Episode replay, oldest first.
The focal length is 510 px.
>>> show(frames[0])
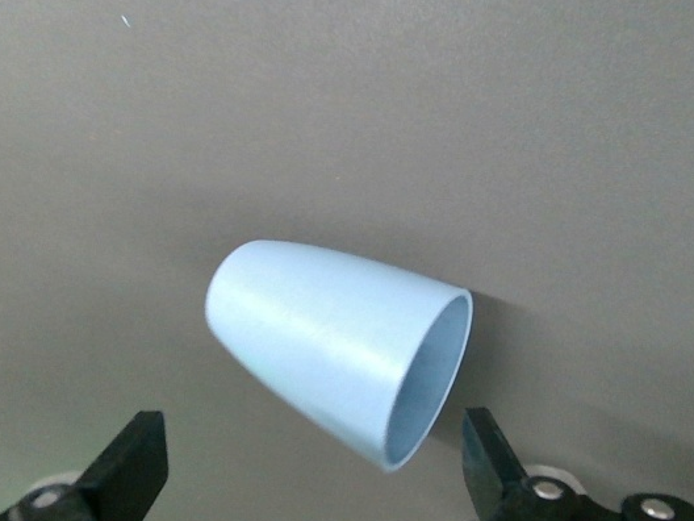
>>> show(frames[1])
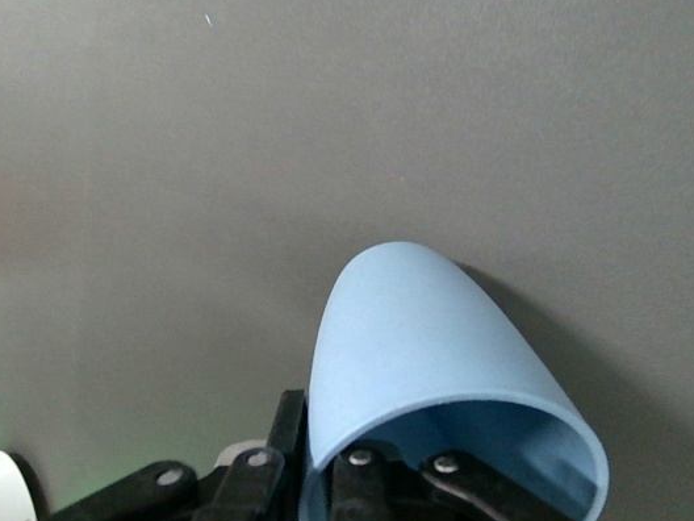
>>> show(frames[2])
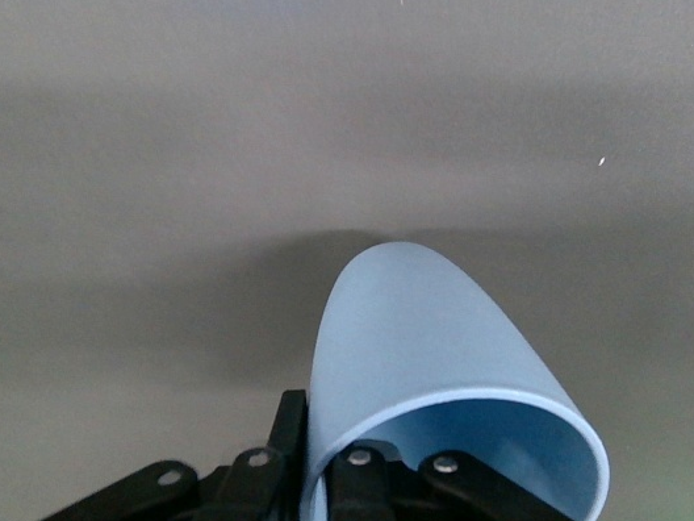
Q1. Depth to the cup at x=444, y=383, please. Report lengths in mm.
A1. 116 mm

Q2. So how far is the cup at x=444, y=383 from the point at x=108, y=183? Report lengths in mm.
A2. 173 mm

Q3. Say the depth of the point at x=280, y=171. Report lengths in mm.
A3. 220 mm

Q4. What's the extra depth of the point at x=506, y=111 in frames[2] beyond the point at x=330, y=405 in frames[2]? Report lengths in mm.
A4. 83 mm

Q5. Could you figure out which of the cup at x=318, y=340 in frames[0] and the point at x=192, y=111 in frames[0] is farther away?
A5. The point at x=192, y=111 in frames[0]

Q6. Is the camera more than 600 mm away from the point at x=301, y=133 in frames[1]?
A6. No

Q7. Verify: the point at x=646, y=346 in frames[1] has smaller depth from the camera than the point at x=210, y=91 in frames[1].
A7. Yes

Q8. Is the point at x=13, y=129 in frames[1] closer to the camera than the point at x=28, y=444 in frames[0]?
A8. No

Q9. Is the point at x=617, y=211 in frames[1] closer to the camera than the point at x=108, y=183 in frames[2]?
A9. Yes

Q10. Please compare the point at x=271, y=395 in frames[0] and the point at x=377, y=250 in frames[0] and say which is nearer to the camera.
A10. The point at x=377, y=250 in frames[0]

